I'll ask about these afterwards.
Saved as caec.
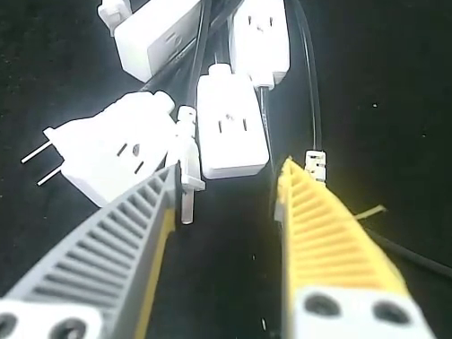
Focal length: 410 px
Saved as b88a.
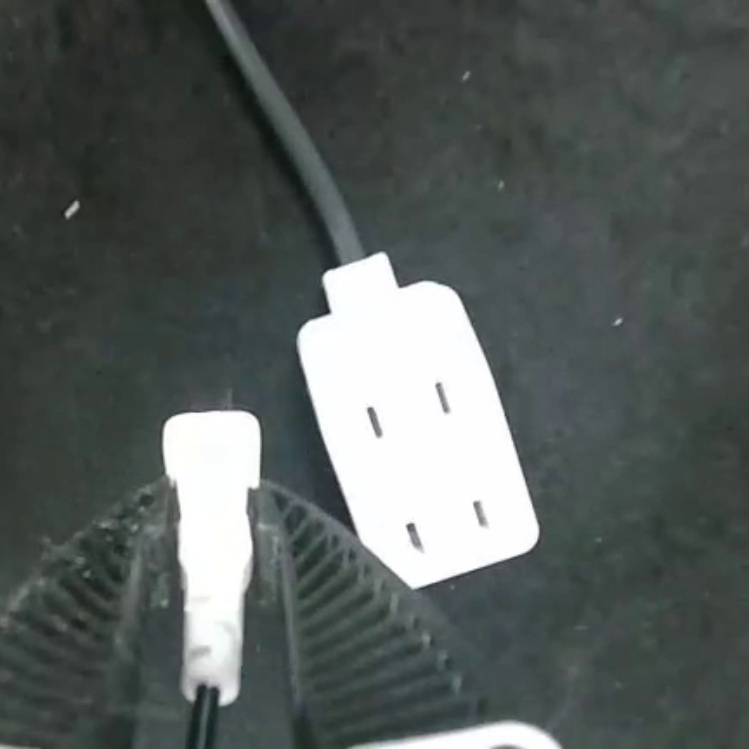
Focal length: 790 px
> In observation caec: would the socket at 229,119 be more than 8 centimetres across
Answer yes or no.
No.
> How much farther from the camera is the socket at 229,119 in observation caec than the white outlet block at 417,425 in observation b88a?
6.3 centimetres.
